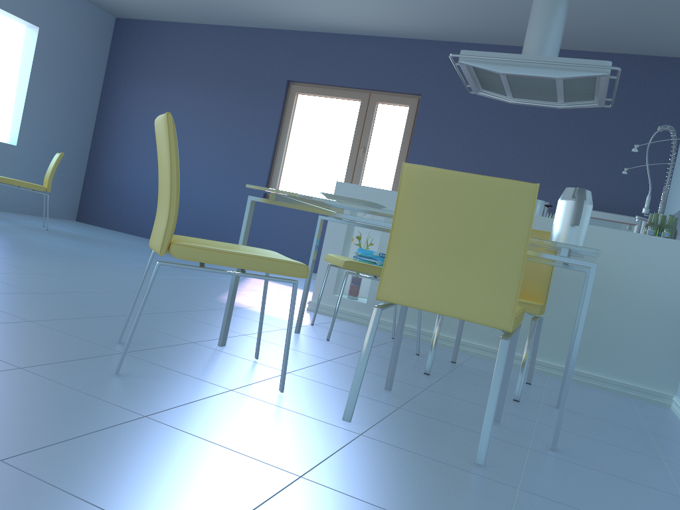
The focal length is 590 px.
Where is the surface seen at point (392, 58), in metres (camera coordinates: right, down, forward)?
(0.52, -1.92, 5.77)

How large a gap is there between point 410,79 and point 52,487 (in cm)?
532

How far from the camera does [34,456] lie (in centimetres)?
101

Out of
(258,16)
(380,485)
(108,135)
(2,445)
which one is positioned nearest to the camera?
(2,445)

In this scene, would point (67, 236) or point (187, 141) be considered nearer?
point (67, 236)

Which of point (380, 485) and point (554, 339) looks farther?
point (554, 339)

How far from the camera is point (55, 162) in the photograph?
5.14 metres

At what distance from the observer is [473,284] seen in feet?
4.87

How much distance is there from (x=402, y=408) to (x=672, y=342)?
1751mm

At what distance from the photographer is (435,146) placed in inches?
219

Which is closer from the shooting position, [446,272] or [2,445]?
[2,445]

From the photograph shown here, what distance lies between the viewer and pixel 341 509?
3.46ft

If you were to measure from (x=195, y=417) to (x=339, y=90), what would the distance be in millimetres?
5094

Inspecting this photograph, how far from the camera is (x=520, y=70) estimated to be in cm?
319

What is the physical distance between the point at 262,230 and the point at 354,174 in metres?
1.14

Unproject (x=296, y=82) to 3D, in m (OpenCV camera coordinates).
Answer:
(-0.46, -1.82, 6.22)

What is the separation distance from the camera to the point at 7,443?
1.03 meters

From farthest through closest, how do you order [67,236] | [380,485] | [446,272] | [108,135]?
[108,135], [67,236], [446,272], [380,485]

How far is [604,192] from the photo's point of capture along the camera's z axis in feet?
16.4

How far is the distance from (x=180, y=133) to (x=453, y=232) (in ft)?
18.8

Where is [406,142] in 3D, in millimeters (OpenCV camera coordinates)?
(648, -1092, 5716)

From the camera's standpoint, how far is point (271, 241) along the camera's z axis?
6.16m

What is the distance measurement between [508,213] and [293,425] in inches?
29.1
